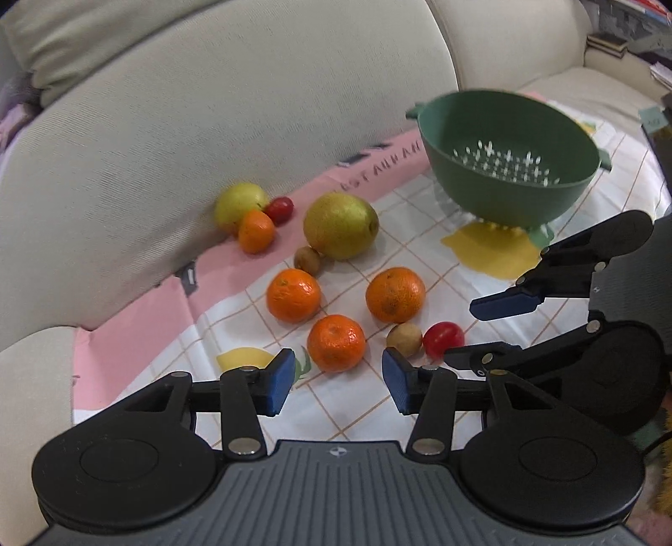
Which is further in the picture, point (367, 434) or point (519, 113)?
point (519, 113)

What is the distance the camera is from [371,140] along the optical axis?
432 millimetres

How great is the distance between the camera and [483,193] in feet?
0.80

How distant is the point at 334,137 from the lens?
0.40 m

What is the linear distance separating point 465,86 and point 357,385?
551mm

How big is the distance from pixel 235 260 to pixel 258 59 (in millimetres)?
258

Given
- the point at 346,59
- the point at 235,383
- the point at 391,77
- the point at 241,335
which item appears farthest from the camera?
the point at 391,77

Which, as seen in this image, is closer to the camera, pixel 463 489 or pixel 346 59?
pixel 463 489

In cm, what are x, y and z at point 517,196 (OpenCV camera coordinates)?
(14.9, -7.0, 22.5)

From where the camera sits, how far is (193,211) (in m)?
0.36

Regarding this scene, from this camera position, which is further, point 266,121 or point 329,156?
point 329,156

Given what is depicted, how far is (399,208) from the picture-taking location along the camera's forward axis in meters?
0.33

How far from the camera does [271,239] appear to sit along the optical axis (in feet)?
1.07

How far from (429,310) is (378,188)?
16.9 centimetres

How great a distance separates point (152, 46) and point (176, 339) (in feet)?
1.19

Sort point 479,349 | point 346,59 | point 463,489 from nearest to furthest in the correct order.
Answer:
point 463,489 → point 479,349 → point 346,59

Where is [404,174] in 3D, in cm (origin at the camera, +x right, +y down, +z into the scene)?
(8.0, -12.9, 36.1)

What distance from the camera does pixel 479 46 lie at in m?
0.44

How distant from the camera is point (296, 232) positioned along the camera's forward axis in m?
0.34

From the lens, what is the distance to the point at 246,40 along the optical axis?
0.30 metres

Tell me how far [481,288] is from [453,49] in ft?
1.53

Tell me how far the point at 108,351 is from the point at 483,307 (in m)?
0.42

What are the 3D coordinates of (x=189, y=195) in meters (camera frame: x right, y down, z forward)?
(-0.183, -0.106, 0.347)
